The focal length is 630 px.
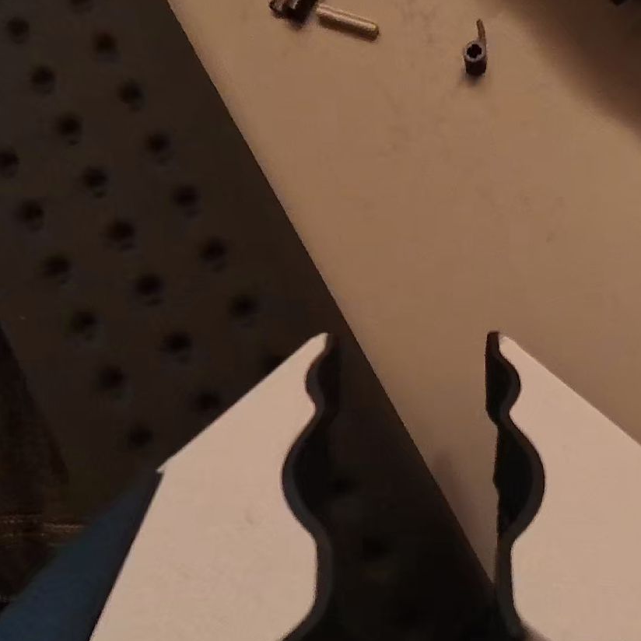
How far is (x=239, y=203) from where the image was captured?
218 millimetres

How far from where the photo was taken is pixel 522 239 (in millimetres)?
203

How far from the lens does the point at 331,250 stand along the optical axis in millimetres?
224

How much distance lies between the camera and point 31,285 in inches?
8.89

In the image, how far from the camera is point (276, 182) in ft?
0.776

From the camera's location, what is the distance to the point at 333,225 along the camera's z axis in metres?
0.226

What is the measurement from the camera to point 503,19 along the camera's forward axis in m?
0.221
